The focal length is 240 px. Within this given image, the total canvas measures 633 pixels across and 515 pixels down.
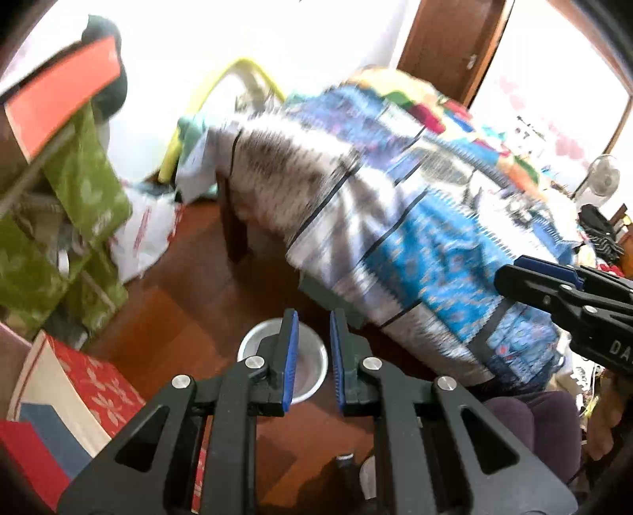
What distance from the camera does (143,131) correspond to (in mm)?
659

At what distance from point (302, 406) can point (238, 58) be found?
132.6 centimetres

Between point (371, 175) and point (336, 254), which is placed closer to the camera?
point (371, 175)

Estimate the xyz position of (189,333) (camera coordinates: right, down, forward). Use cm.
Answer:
(-37.2, 22.7, 61.3)

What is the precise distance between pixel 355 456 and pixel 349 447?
0.04 metres

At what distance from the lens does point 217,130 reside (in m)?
0.38

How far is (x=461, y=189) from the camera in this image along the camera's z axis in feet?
1.48

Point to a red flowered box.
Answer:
[99,390]

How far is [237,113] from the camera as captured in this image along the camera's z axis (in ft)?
3.45

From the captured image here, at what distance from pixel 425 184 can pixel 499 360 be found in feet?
1.23

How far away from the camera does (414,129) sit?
2.239 ft

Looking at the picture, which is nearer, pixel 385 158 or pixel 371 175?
pixel 371 175

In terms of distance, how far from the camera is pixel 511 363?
1.070ft

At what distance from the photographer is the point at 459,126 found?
699 mm

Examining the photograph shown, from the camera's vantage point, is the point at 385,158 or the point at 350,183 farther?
the point at 385,158

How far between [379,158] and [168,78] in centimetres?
84.7

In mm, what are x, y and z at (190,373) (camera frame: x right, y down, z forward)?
(-351, 327, 549)

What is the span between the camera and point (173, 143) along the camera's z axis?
31.18 inches
